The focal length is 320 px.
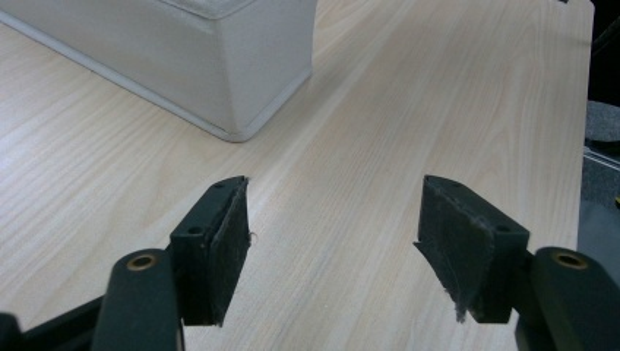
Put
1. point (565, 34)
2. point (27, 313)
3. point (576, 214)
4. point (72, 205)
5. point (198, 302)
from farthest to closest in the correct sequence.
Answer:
point (565, 34) → point (576, 214) → point (72, 205) → point (27, 313) → point (198, 302)

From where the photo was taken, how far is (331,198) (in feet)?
0.69

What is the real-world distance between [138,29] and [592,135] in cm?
139.5

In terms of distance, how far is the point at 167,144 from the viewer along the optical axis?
0.22 meters

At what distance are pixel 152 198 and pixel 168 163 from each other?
0.03 m

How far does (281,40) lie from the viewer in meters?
0.20

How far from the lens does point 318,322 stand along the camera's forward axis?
0.551ft

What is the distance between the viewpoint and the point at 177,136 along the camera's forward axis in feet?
0.74

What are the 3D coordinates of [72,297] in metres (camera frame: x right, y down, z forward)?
(-0.123, 0.063, 0.163)

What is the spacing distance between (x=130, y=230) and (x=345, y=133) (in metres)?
0.16

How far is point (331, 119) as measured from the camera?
249 millimetres

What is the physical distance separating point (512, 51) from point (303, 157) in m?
0.26

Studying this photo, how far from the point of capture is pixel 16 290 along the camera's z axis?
16.3cm

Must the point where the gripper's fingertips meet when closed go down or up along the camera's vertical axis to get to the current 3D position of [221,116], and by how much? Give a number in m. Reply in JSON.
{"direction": "up", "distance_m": 0.046}

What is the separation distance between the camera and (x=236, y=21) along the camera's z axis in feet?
0.52

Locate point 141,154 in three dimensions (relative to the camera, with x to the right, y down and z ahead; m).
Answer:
(-0.115, -0.015, 0.215)

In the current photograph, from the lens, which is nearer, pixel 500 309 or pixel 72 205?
pixel 500 309

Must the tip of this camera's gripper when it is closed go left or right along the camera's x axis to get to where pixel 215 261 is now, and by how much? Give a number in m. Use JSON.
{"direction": "left", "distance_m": 0.031}

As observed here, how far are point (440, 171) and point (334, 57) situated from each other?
0.14 meters

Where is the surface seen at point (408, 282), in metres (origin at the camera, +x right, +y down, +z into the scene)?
(0.057, 0.062, 0.184)

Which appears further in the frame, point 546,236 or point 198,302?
point 546,236

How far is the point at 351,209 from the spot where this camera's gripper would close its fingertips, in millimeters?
96

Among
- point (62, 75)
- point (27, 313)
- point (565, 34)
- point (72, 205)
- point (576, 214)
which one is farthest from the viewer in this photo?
point (565, 34)

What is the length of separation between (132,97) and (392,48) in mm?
236

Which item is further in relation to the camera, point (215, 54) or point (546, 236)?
point (546, 236)

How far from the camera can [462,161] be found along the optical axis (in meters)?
0.24

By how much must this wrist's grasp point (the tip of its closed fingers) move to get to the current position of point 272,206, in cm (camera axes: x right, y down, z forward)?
(-3.3, 1.2, 8.9)
